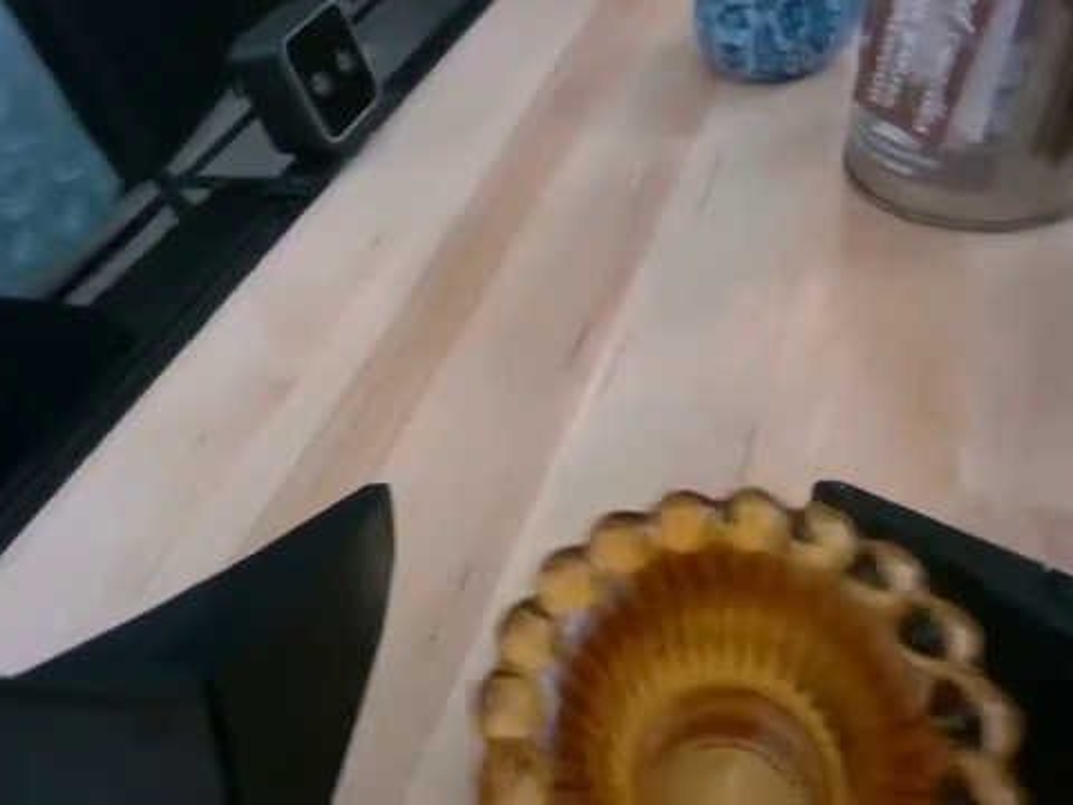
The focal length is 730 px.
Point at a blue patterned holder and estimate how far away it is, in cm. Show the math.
Location: (770, 41)
Endpoints: (698, 41), (843, 41)
Size in pixels = 843 - 698 = 145 px
Real size: about 5.4 cm
Depth = focal length * real size / size in pixels = 730 * 5.4 / 145 = 27.2 cm
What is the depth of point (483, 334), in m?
0.21
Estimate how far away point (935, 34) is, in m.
0.17
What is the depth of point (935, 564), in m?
0.08
